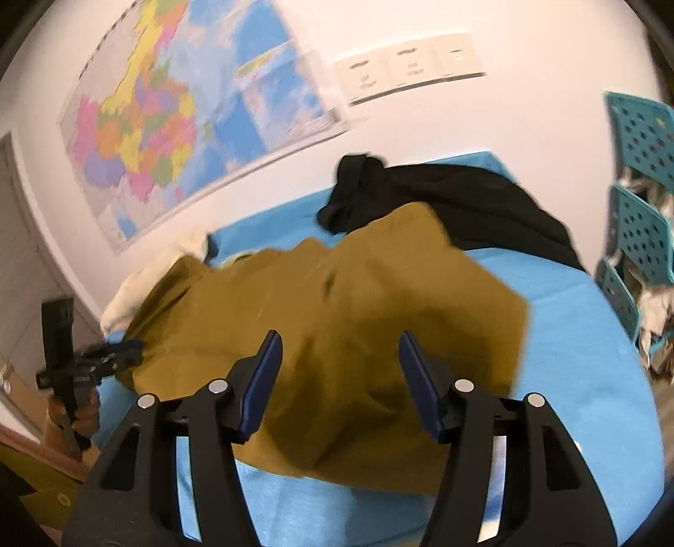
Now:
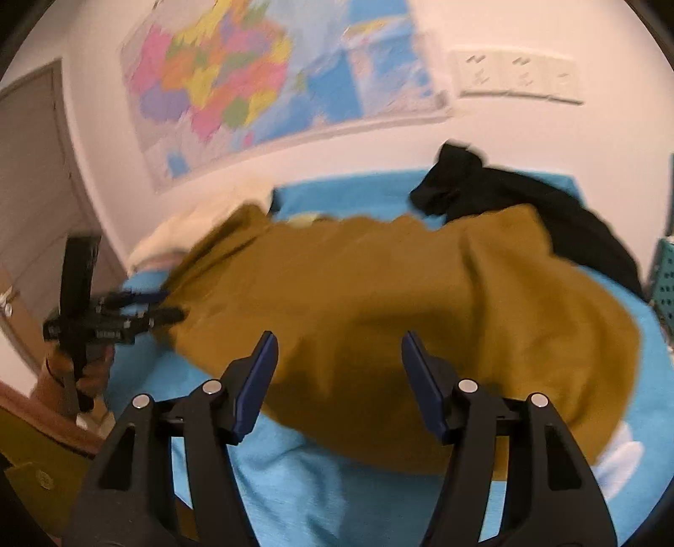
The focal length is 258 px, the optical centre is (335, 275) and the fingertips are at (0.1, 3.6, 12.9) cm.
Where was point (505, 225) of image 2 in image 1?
[390, 229]
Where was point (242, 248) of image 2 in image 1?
[179, 299]
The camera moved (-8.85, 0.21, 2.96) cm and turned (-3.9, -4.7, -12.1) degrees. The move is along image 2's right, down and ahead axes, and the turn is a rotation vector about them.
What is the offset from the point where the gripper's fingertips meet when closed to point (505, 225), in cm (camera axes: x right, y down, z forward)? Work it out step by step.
Match in image 1: (390, 229)
Lens distortion: too large to triangulate
Depth ≈ 22.9 cm
Right of the camera ≈ 18.2 cm
Down from the camera ≈ -5.3 cm
From the fingertips = (right, down, depth) − fingertips = (18.2, -5.3, 22.9) − (0.1, 3.6, 12.9) = (18.1, -8.9, 10.0) cm
Would closing now pinch that exact spot? no
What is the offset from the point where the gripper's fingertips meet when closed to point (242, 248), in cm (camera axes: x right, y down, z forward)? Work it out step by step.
Match in image 1: (179, 299)
Lens distortion: too large to triangulate
Depth ≈ 34.6 cm
Right of the camera ≈ -13.1 cm
Down from the camera ≈ -3.8 cm
From the fingertips = (right, down, depth) − fingertips = (-13.1, -3.8, 34.6) − (0.1, 3.6, 12.9) = (-13.2, -7.4, 21.7) cm
Would closing now pinch that exact spot? no
